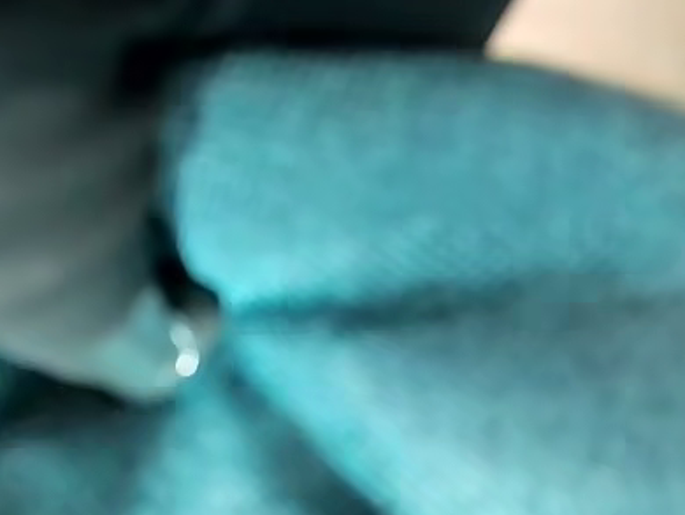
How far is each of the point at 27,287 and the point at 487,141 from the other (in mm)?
68

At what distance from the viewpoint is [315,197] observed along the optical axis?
79mm

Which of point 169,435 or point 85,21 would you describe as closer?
point 85,21

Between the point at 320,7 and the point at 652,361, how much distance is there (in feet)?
0.205

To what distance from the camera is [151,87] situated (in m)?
0.074

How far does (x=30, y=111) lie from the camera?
0.205 feet

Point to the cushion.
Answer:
[466,322]

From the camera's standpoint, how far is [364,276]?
79mm

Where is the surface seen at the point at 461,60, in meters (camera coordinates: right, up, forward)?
(0.015, 0.025, 0.080)

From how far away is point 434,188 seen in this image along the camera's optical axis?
7.8 cm

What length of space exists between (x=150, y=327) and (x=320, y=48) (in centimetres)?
5.1

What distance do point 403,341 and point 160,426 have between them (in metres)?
0.046

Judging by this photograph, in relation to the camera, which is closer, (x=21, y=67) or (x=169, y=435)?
(x=21, y=67)

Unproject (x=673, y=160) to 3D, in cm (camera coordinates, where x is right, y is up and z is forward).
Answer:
(4.3, 1.2, 8.2)

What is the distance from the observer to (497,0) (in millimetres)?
84

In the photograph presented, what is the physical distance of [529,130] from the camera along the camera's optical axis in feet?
0.260

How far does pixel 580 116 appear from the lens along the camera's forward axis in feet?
0.266
